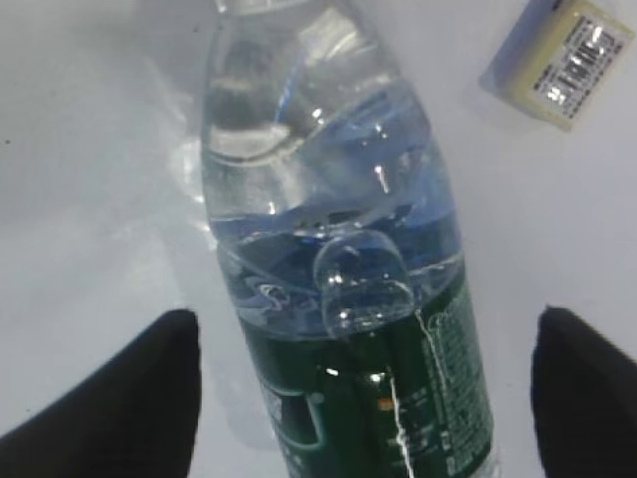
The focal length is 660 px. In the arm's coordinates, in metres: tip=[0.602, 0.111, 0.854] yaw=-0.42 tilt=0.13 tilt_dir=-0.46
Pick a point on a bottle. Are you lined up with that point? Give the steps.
Bottle: pixel (330, 203)
Spot straight below the gripper: (353, 288)
Error right in the picture ≈ -0.005 m
Error up in the picture ≈ 0.019 m
Picture right, in the arm's axes = (cos(yaw), sin(yaw)) = (cos(-0.42), sin(-0.42)) = (0.913, -0.408)
Picture up, in the arm's axes = (-sin(yaw), cos(yaw)) = (0.408, 0.913)
Move = error right · picture right + error up · picture up = -0.005 · (0.913, -0.408) + 0.019 · (0.408, 0.913) = (0.003, 0.019) m
Goal = tip + move = (0.602, 0.111) + (0.003, 0.019) = (0.605, 0.130) m
Distance to move = √(0.003² + 0.019²) = 0.019 m
Lined up (within 0.02 m)? 0.019 < 0.02, so yes
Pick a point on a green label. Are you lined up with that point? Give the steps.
Green label: pixel (380, 412)
Spot straight below the gripper: (353, 288)
Error right in the picture ≈ 0.006 m
Error up in the picture ≈ -0.031 m
Picture right, in the arm's axes = (cos(yaw), sin(yaw)) = (cos(-0.42), sin(-0.42)) = (0.913, -0.408)
Picture up, in the arm's axes = (-sin(yaw), cos(yaw)) = (0.408, 0.913)
Move = error right · picture right + error up · picture up = 0.006 · (0.913, -0.408) + (-0.031) · (0.408, 0.913) = (-0.007, -0.031) m
Goal = tip + move = (0.602, 0.111) + (-0.007, -0.031) = (0.595, 0.080) m
Distance to move = √((-0.007)² + (-0.031)²) = 0.032 m
Lined up (within 0.02 m)? 0.032 ≥ 0.02, so no
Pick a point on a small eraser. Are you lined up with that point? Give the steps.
Small eraser: pixel (581, 42)
Spot straight below the gripper: (353, 288)
Error right in the picture ≈ 0.066 m
Error up in the picture ≈ 0.044 m
Picture right, in the arm's axes = (cos(yaw), sin(yaw)) = (cos(-0.42), sin(-0.42)) = (0.913, -0.408)
Picture up, in the arm's axes = (-sin(yaw), cos(yaw)) = (0.408, 0.913)
Move = error right · picture right + error up · picture up = 0.066 · (0.913, -0.408) + 0.044 · (0.408, 0.913) = (0.078, 0.013) m
Goal = tip + move = (0.602, 0.111) + (0.078, 0.013) = (0.680, 0.124) m
Distance to move = √(0.078² + 0.013²) = 0.079 m
Lined up (within 0.02 m)? 0.079 ≥ 0.02, so no
